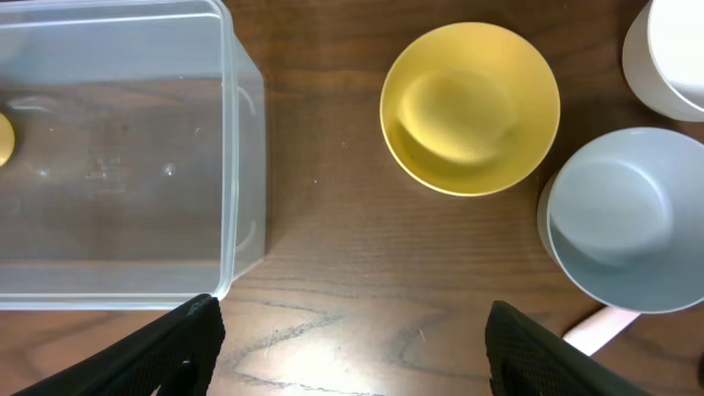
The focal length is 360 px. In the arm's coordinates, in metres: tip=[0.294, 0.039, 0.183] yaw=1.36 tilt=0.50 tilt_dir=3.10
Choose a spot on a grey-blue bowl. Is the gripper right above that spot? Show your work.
Grey-blue bowl: at (622, 221)
Going straight down, the gripper lands at: (372, 256)
Error right in the image ≈ 0.190 m
Error up in the image ≈ 0.028 m
Image right, in the arm's axes = (cos(yaw), sin(yaw)) = (cos(1.36), sin(1.36)) = (0.209, 0.978)
Image up, in the arm's axes = (-sin(yaw), cos(yaw)) = (-0.978, 0.209)
Move = error right * image right + error up * image up = 0.190 * (0.209, 0.978) + 0.028 * (-0.978, 0.209) = (0.012, 0.192) m
New position = tip + move = (0.294, 0.039) + (0.012, 0.192) = (0.306, 0.231) m
Length of the move = sqrt(0.012^2 + 0.192^2) = 0.192 m
Lined up (within 0.02 m)? 0.192 >= 0.02, so no
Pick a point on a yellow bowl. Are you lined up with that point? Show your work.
Yellow bowl: at (472, 106)
Going straight down, the gripper lands at: (372, 256)
Error right in the image ≈ 0.080 m
Error up in the image ≈ 0.120 m
Image right, in the arm's axes = (cos(yaw), sin(yaw)) = (cos(1.36), sin(1.36)) = (0.209, 0.978)
Image up, in the arm's axes = (-sin(yaw), cos(yaw)) = (-0.978, 0.209)
Move = error right * image right + error up * image up = 0.080 * (0.209, 0.978) + 0.120 * (-0.978, 0.209) = (-0.101, 0.103) m
New position = tip + move = (0.294, 0.039) + (-0.101, 0.103) = (0.193, 0.142) m
Length of the move = sqrt((-0.101)^2 + 0.103^2) = 0.144 m
Lined up (within 0.02 m)? 0.144 >= 0.02, so no
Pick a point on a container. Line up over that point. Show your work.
Container: at (233, 132)
Going straight down, the gripper lands at: (372, 256)
Error right in the image ≈ -0.078 m
Error up in the image ≈ 0.078 m
Image right, in the arm's axes = (cos(yaw), sin(yaw)) = (cos(1.36), sin(1.36)) = (0.209, 0.978)
Image up, in the arm's axes = (-sin(yaw), cos(yaw)) = (-0.978, 0.209)
Move = error right * image right + error up * image up = -0.078 * (0.209, 0.978) + 0.078 * (-0.978, 0.209) = (-0.093, -0.060) m
New position = tip + move = (0.294, 0.039) + (-0.093, -0.060) = (0.201, -0.021) m
Length of the move = sqrt((-0.093)^2 + (-0.060)^2) = 0.111 m
Already lined up (within 0.02 m)? 0.111 >= 0.02, so no
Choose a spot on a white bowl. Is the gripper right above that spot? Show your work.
White bowl: at (671, 55)
Going straight down, the gripper lands at: (372, 256)
Error right in the image ≈ 0.228 m
Error up in the image ≈ 0.156 m
Image right, in the arm's axes = (cos(yaw), sin(yaw)) = (cos(1.36), sin(1.36)) = (0.209, 0.978)
Image up, in the arm's axes = (-sin(yaw), cos(yaw)) = (-0.978, 0.209)
Move = error right * image right + error up * image up = 0.228 * (0.209, 0.978) + 0.156 * (-0.978, 0.209) = (-0.105, 0.256) m
New position = tip + move = (0.294, 0.039) + (-0.105, 0.256) = (0.189, 0.295) m
Length of the move = sqrt((-0.105)^2 + 0.256^2) = 0.277 m
Lined up (within 0.02 m)? 0.277 >= 0.02, so no
